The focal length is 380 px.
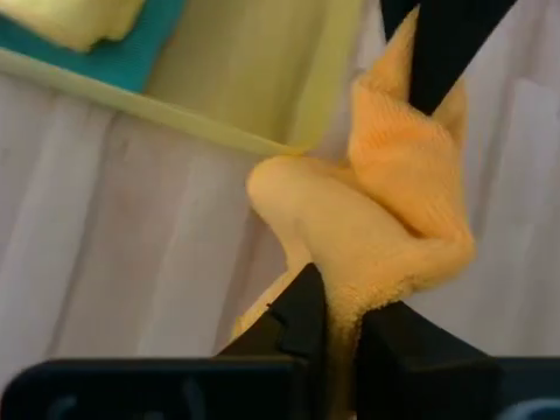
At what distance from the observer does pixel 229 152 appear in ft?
0.84

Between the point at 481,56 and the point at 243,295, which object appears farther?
the point at 481,56

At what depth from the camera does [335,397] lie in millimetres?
80

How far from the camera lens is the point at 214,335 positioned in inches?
9.74

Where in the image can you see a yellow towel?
(65,14)

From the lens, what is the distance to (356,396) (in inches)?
3.04

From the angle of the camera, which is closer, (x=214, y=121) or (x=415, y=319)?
(x=415, y=319)

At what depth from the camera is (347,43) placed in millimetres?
273

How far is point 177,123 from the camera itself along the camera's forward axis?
9.85 inches

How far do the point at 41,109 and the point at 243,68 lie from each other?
128mm

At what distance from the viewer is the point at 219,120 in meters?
0.25

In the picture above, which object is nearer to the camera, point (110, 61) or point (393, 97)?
point (393, 97)

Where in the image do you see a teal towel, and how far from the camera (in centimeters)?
(138, 58), 23.1 centimeters

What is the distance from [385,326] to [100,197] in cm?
21.8

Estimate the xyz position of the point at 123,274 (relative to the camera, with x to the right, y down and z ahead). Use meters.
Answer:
(-0.098, 0.041, 0.240)

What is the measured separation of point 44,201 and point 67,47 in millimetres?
92

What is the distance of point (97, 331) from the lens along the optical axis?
236 mm

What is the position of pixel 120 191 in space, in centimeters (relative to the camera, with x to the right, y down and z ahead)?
(-10.0, -1.1, 24.2)

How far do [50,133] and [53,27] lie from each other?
2.76 inches
